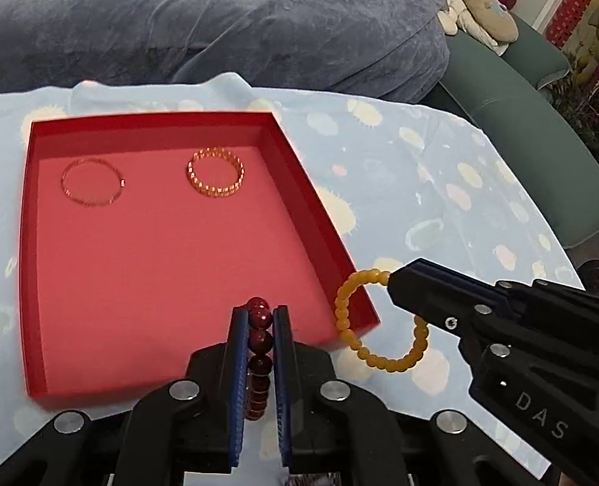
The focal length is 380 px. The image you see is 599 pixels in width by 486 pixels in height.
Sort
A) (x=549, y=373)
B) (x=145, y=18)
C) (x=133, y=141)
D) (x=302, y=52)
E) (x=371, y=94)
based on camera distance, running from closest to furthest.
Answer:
(x=549, y=373)
(x=133, y=141)
(x=145, y=18)
(x=302, y=52)
(x=371, y=94)

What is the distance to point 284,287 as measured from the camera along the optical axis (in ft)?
1.042

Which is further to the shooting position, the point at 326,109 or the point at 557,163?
the point at 557,163

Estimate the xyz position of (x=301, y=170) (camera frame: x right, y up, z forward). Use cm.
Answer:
(0.2, 6.5, 33.8)

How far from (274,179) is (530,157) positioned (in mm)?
936

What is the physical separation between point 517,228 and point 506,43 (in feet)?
5.094

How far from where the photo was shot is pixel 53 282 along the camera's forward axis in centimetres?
24.1

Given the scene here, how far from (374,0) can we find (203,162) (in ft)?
3.342

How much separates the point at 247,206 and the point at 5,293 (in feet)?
0.754

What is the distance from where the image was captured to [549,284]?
0.520 feet

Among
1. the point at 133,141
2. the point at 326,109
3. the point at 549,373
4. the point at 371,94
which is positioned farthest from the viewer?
the point at 371,94

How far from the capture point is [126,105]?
370 mm

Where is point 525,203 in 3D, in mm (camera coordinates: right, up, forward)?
(410, 63, 591)

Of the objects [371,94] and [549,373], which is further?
[371,94]

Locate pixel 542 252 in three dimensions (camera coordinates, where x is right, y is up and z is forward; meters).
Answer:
(0.396, -0.021, 0.522)

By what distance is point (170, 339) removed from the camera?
256mm

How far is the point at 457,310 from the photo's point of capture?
0.457ft

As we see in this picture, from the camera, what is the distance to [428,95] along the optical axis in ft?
4.030

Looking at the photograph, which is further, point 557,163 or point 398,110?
point 557,163

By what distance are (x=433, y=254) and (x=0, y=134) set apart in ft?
1.617

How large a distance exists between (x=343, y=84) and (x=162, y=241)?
2.926 ft

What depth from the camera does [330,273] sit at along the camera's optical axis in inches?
12.52

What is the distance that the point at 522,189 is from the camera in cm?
61.9
